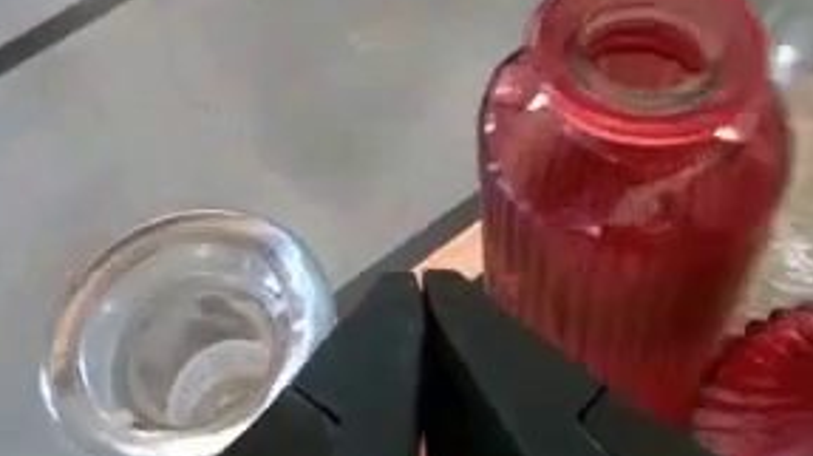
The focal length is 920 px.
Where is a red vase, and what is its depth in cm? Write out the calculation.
Position in the image: (635, 143)
Edge pixels: (482, 107), (767, 233)
Size in the image = √((767 - 482)² + (233 - 107)²) = 312 px
Real size ≈ 4.8 cm
Depth = focal length × real size / size in the image = 920 × 4.8 / 312 = 14.2 cm
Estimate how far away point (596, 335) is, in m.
0.154
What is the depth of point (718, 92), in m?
0.132
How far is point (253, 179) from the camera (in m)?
1.470
